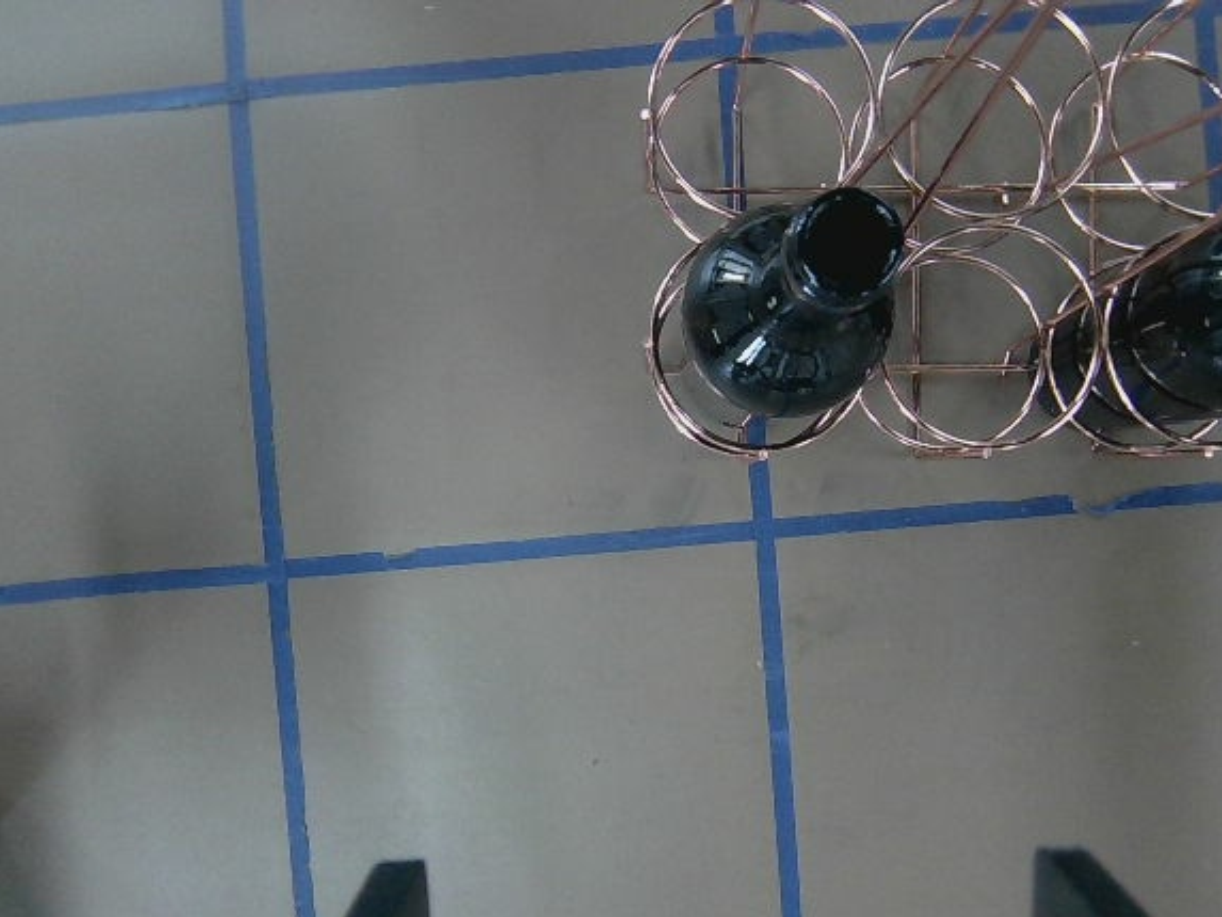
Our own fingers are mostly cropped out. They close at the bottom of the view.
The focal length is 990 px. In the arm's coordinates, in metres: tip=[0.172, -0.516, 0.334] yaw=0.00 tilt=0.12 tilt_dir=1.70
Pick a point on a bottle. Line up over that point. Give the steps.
Bottle: pixel (770, 357)
Spot straight below the gripper: (689, 649)
Gap right in the image ≈ 0.024 m
Gap up in the image ≈ 0.112 m
Image right, in the arm's axes = (cos(yaw), sin(yaw)) = (cos(0.00), sin(0.00)) = (1.000, 0.000)
Image up, in the arm's axes = (-sin(yaw), cos(yaw)) = (0.000, 1.000)
Move = gap right × image right + gap up × image up = 0.024 × (1.000, 0.000) + 0.112 × (0.000, 1.000) = (0.024, 0.112) m
New position = tip + move = (0.172, -0.516) + (0.024, 0.112) = (0.196, -0.404) m
Length of the move = √(0.024² + 0.112²) = 0.115 m
Already lined up (within 0.02 m)? 0.115 ≥ 0.02, so no
